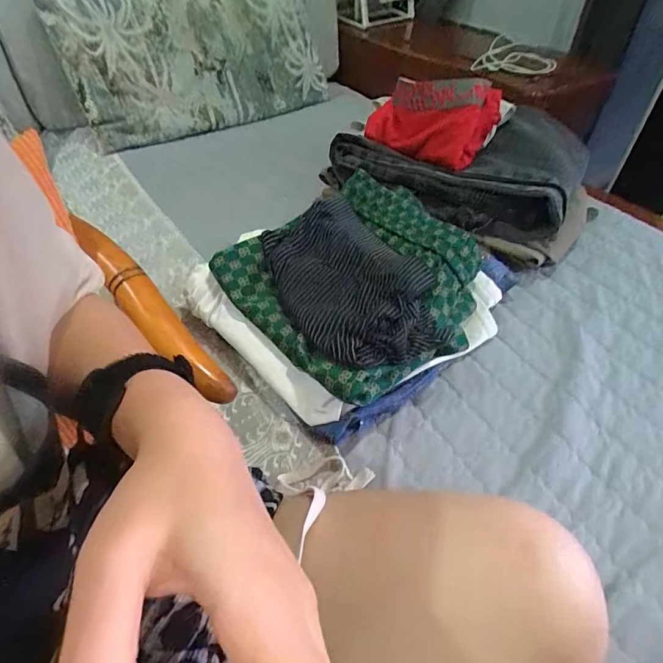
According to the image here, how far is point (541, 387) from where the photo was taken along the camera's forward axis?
1.618 ft

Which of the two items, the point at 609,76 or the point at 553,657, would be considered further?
the point at 609,76

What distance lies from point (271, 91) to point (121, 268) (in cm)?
78.4

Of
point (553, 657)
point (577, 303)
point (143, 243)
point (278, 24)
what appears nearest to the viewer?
point (553, 657)

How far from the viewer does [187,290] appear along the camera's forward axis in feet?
1.76

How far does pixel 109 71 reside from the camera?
2.881ft

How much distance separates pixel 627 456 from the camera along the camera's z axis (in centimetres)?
43.3

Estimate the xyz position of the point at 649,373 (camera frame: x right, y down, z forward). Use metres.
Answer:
(0.360, 0.048, 0.503)

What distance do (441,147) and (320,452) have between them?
0.47 m

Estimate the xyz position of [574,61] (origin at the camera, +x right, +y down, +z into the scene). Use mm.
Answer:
(464, -516, 849)

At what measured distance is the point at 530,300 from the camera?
587mm

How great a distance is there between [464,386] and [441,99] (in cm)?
38.8

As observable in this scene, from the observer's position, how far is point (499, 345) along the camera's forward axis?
530 mm

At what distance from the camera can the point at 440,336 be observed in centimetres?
43.7

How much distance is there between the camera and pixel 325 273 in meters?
0.52

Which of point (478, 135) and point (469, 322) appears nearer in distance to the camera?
point (469, 322)

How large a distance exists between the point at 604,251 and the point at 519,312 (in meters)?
0.21

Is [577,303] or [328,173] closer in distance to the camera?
[577,303]

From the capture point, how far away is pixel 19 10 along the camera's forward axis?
2.697 ft

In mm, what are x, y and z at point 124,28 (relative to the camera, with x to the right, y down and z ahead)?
(-401, -587, 860)

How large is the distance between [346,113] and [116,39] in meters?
0.48

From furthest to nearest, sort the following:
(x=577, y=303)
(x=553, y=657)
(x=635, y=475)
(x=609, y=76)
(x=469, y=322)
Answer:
1. (x=609, y=76)
2. (x=577, y=303)
3. (x=469, y=322)
4. (x=635, y=475)
5. (x=553, y=657)

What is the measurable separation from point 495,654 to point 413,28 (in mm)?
1589
